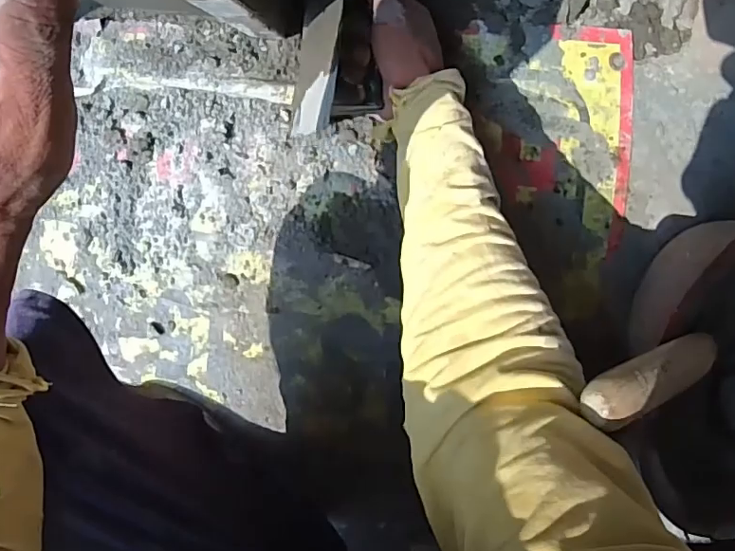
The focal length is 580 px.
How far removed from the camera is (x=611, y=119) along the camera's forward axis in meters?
0.517

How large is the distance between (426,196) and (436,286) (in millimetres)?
66

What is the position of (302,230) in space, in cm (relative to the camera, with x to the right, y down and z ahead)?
(-6.4, -4.4, 57.0)

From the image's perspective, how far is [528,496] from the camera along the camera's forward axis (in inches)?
10.48

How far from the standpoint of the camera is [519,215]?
1.809ft

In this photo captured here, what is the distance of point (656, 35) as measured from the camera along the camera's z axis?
498mm

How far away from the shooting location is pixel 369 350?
0.596m

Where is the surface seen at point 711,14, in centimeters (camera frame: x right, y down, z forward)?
(33.3, -21.8, 43.2)

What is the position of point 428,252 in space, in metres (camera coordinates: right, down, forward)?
(0.041, -0.015, 0.392)

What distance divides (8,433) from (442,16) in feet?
1.587

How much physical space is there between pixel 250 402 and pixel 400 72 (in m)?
0.391

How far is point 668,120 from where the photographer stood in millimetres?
511

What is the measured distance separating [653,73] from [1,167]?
55.2cm

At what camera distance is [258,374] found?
2.026ft

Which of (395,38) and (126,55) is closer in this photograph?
(395,38)

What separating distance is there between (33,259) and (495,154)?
0.535 meters

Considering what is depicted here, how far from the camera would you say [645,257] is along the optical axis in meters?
0.542

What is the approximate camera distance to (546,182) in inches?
21.19

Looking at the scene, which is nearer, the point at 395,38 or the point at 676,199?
the point at 395,38

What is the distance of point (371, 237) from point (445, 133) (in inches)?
6.71
